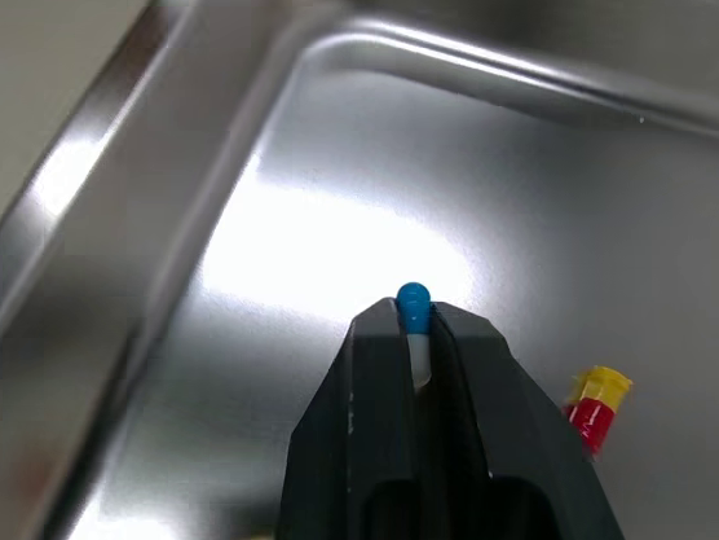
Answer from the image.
Operator: What is the distance between the camera and the point at x=609, y=82?
Robot: approximately 5.4 in
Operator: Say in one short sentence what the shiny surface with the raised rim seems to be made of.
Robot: It seems to be made of metal, perhaps stainless steel.
Operator: Estimate the camera's range to the blue-white capsule located at x=414, y=306.
Robot: approximately 4.1 in
Operator: Does the point at x=419, y=176 lie farther from the camera than the point at x=386, y=363? True or false?
Robot: true
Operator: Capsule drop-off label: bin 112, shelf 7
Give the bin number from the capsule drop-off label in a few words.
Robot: Bin 112
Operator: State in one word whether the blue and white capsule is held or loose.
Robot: Held
Operator: Which is further into the scene, the point at x=417, y=78 or the point at x=329, y=415?
Robot: the point at x=417, y=78
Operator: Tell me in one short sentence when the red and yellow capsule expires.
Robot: I can't tell its expiry date from the photo.
